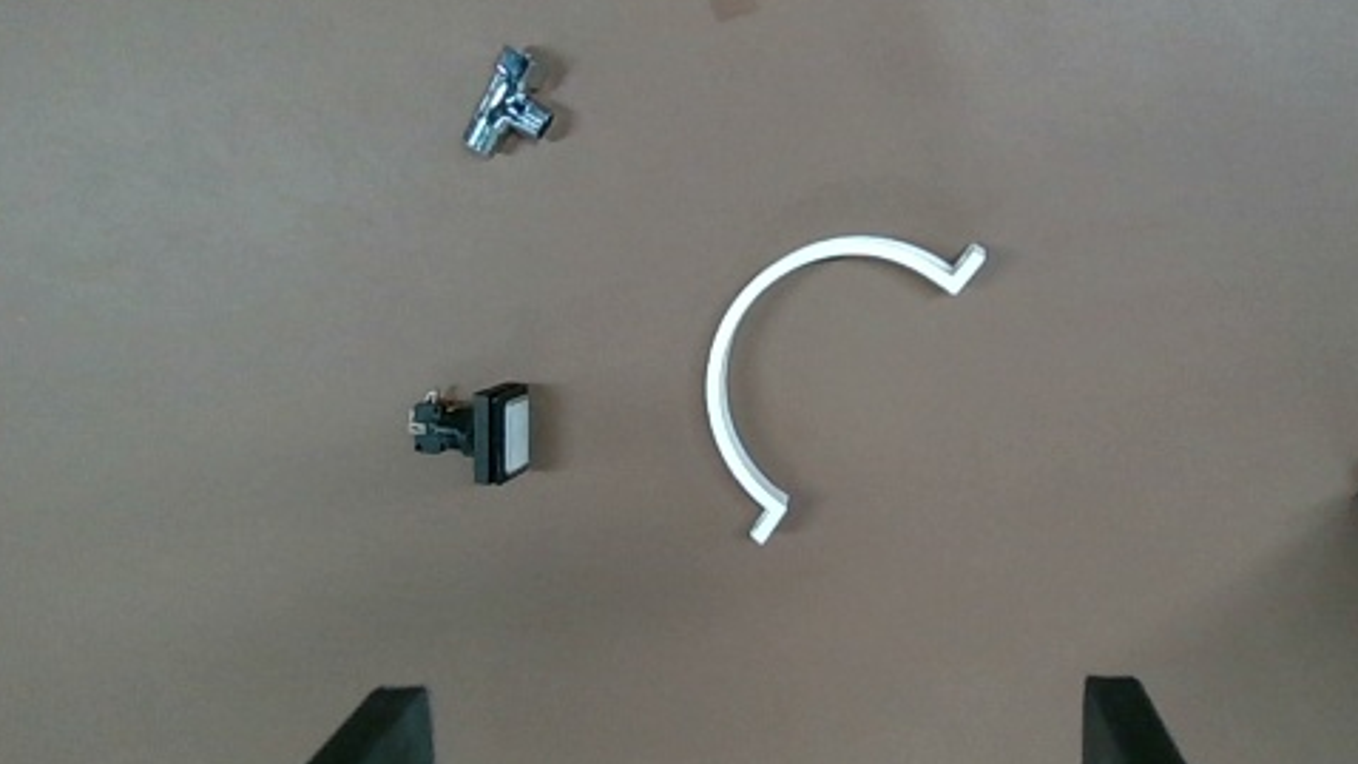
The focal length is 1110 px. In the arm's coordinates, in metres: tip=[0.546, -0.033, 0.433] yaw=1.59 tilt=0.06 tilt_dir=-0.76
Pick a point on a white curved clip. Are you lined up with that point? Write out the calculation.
White curved clip: at (884, 248)
Where the gripper would land: (849, 295)
Offset right in the picture ≈ 0.020 m
Offset up in the picture ≈ 0.027 m
Picture right, in the arm's axes = (cos(yaw), sin(yaw)) = (cos(1.59), sin(1.59)) = (-0.019, 1.000)
Picture up, in the arm's axes = (-sin(yaw), cos(yaw)) = (-1.000, -0.019)
Move = offset right * picture right + offset up * picture up = 0.020 * (-0.019, 1.000) + 0.027 * (-1.000, -0.019) = (-0.027, 0.019) m
New position = tip + move = (0.546, -0.033) + (-0.027, 0.019) = (0.519, -0.014) m
Distance to move = sqrt((-0.027)^2 + 0.019^2) = 0.033 m
Lined up (within 0.02 m)? 0.033 >= 0.02, so no
